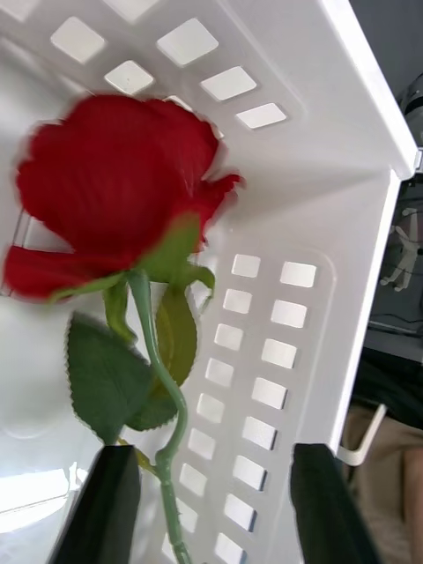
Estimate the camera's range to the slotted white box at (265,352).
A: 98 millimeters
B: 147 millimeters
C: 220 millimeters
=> C
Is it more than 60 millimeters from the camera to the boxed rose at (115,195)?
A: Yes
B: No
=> A
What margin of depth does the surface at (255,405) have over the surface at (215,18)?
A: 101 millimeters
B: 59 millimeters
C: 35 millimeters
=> A
